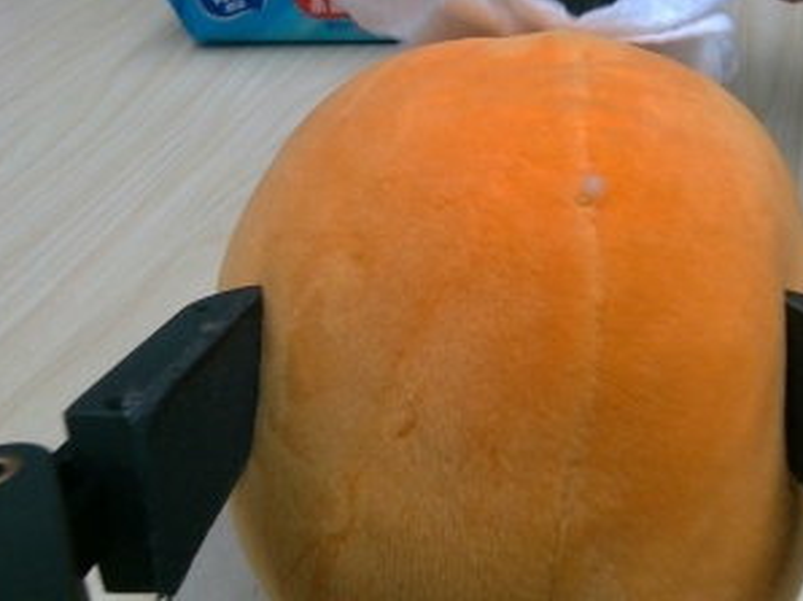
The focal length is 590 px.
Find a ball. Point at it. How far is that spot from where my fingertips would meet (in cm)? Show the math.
Where the fingertips would meet: at (505, 316), depth ≈ 11.4 cm
Ball: at (532, 319), depth ≈ 7.0 cm
Forward = object depth - fingertip depth = 7.0 - 11.4 = -4.4 cm
Right of the fingertips ≈ 0.0 cm
Down from the fingertips ≈ -0.3 cm
Distance = √(forward² + right² + down²) = √((-4.4)² + 0.0² + (-0.3)²) = 4.4 cm
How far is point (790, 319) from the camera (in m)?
0.08
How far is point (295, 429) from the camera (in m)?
0.08
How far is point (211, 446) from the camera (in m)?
0.07
